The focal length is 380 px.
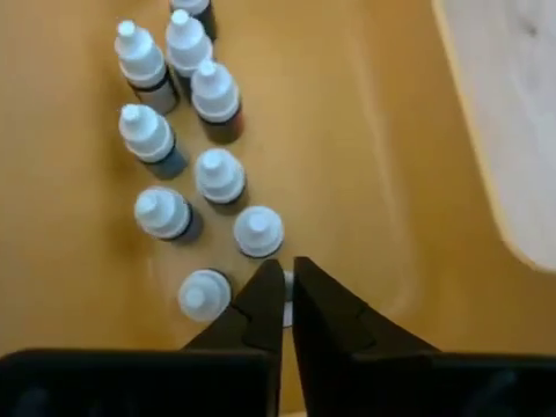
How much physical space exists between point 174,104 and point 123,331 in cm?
9.7

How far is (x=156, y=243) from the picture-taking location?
0.15m

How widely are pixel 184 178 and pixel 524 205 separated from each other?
0.506 feet

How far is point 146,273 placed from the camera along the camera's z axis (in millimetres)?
149

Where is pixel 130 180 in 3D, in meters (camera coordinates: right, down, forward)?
(-0.062, -0.012, 0.153)

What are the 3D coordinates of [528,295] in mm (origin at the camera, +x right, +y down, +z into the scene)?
(75, 26, 117)

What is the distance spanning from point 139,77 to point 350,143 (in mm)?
96

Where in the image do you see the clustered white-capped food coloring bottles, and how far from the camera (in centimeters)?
(151, 137), 12.5 centimeters

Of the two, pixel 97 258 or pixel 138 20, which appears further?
pixel 138 20

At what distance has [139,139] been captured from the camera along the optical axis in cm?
12.4

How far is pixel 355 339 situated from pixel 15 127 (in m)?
0.10

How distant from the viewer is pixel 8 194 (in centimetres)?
9.2

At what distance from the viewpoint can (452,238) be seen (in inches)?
5.97

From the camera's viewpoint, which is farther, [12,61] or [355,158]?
[355,158]

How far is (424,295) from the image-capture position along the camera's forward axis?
159 mm

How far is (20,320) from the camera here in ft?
0.29

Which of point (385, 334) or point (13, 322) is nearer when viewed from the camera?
point (385, 334)

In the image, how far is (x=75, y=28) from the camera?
5.52 inches
